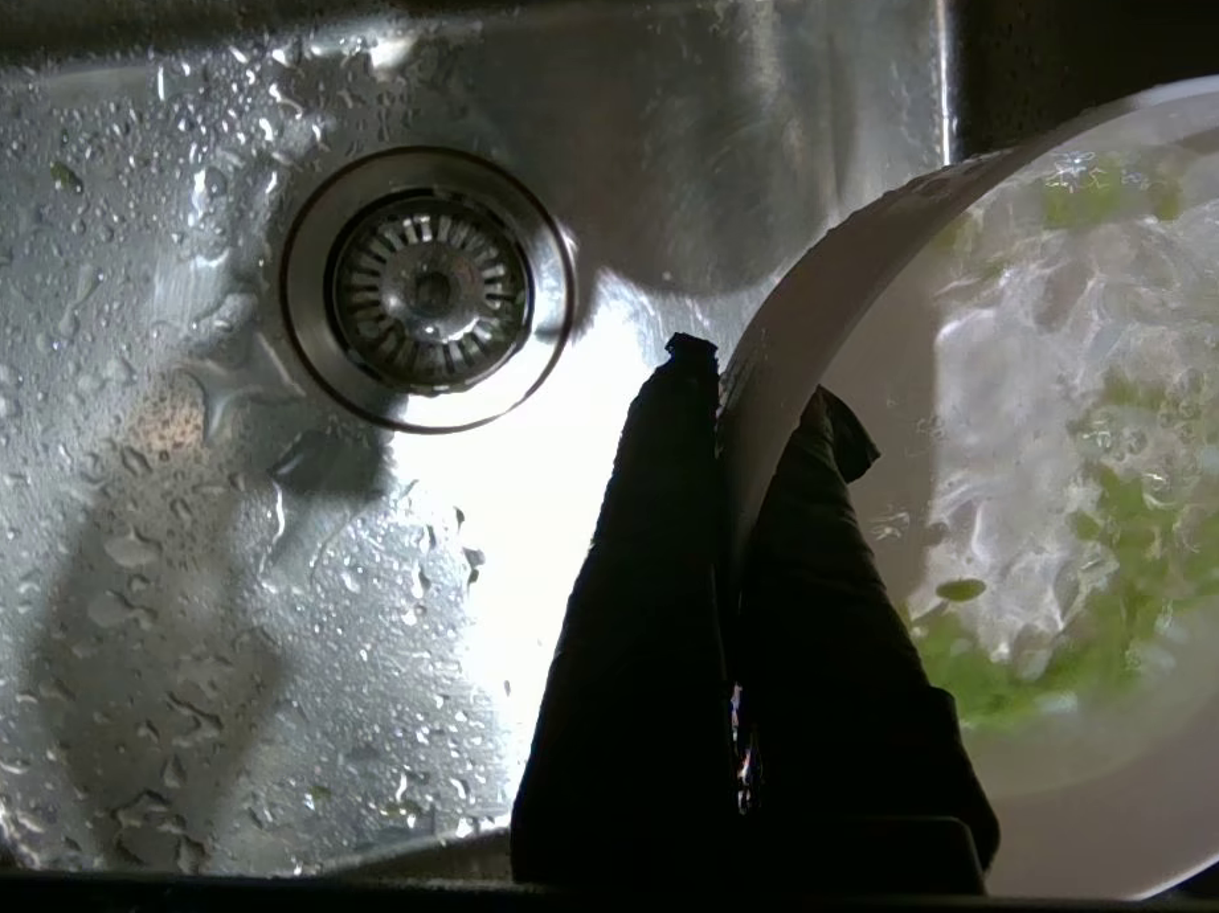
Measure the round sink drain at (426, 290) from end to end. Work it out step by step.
Physical span ≈ 12.0 cm
Endpoints: (283, 290), (569, 290)
Span in pixels = 569 - 283 = 286 px
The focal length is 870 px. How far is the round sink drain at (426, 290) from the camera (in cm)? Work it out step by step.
Distance = focal length · physical span / span in pixels = 870 · 12.0 / 286 = 36.5 cm
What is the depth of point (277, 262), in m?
0.35
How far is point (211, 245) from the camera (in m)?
0.34
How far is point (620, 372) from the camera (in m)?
0.40
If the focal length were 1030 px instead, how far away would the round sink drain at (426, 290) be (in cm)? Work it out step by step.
Distance = focal length · physical span / span in pixels = 1030 · 12.0 / 286 = 43.2 cm
